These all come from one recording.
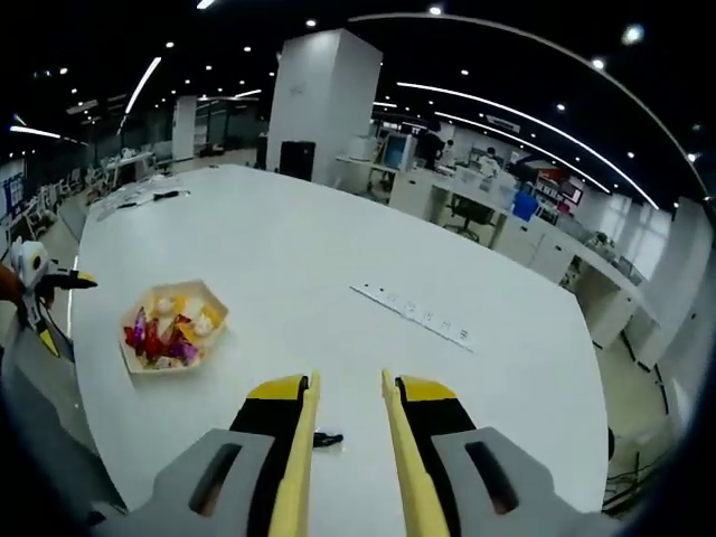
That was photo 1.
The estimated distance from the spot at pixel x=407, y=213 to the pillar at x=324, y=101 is 164.7 centimeters.
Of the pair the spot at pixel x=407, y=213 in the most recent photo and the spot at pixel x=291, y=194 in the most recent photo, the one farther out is the spot at pixel x=407, y=213 in the most recent photo.
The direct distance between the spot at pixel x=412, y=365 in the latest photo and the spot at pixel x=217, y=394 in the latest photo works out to 29.7 centimeters.
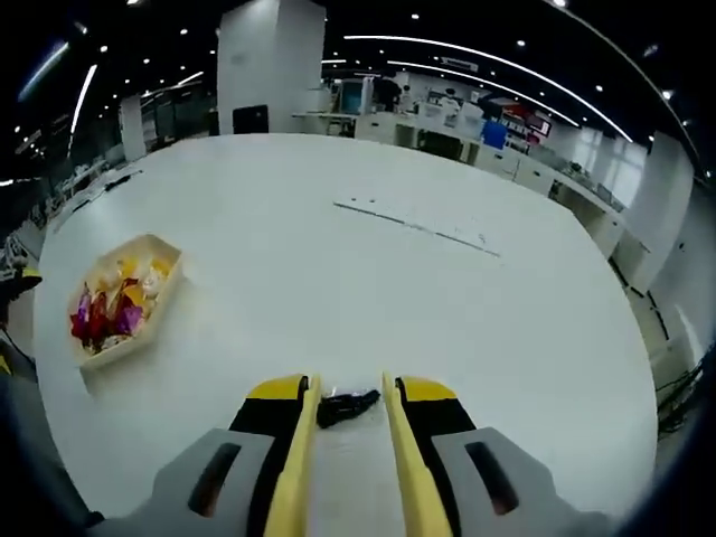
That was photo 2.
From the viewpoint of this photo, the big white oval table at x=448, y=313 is 23.0 centimeters away.
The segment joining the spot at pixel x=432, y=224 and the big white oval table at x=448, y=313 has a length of 18.7 centimeters.
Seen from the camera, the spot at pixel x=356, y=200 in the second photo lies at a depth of 40.8 centimeters.
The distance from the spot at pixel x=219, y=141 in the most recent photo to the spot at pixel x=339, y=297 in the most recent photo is 118.7 centimeters.
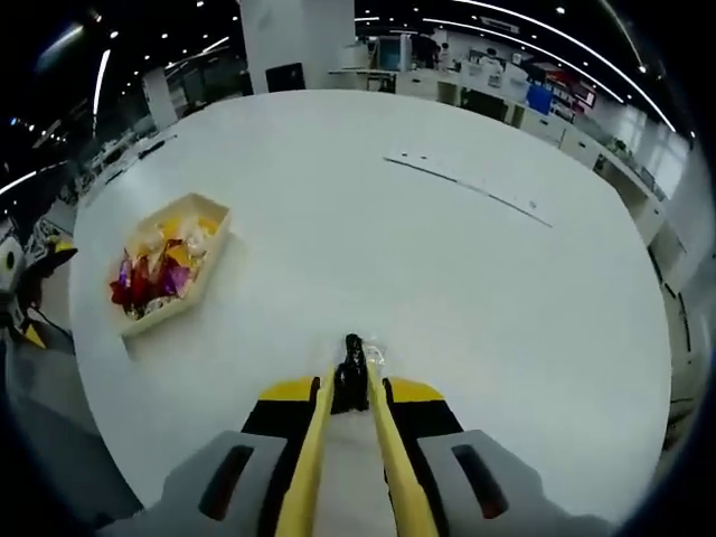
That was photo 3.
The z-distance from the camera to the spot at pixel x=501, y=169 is 35.5 centimeters.
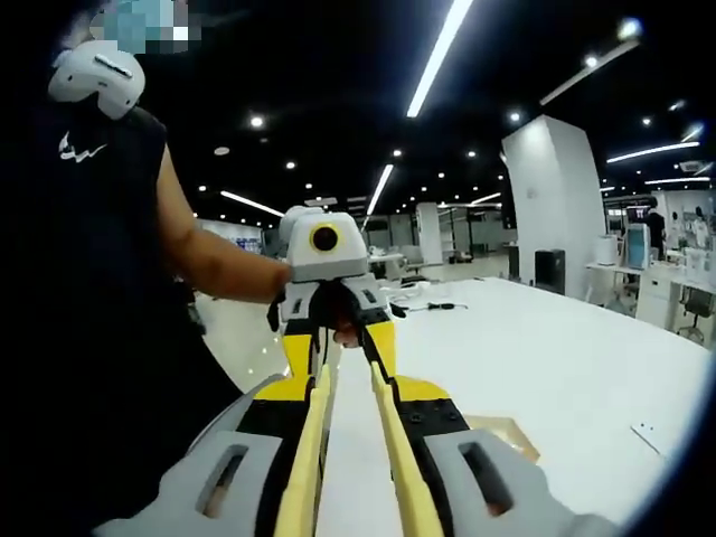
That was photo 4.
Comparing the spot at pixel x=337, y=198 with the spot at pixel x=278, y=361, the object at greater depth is the spot at pixel x=337, y=198.
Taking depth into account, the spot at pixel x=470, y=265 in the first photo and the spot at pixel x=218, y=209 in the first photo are 90.7 centimeters apart.
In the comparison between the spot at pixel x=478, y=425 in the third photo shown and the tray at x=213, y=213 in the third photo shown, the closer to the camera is the spot at pixel x=478, y=425 in the third photo shown.
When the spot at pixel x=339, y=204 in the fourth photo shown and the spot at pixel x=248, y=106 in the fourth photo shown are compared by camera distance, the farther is the spot at pixel x=339, y=204 in the fourth photo shown.
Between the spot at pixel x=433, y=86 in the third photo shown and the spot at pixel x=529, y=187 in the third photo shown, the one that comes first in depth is the spot at pixel x=529, y=187 in the third photo shown.
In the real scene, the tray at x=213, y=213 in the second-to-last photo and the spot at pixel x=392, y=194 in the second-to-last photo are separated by 23.6 centimeters, point to point.
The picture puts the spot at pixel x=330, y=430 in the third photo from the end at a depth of 14.2 centimeters.
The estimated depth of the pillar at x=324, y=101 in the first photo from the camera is 219.8 centimeters.
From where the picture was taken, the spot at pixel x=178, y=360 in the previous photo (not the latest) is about 16.8 centimeters away.
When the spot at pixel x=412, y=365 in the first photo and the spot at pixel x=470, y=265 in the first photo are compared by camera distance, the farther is the spot at pixel x=470, y=265 in the first photo.
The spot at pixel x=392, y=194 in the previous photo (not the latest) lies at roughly 29.6 centimeters from the camera.
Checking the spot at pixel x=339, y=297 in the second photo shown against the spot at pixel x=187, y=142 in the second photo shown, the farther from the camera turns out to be the spot at pixel x=187, y=142 in the second photo shown.
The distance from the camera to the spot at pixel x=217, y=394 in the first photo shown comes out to 25.1 centimeters.
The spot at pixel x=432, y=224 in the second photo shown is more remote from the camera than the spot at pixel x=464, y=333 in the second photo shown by 15.6 centimeters.
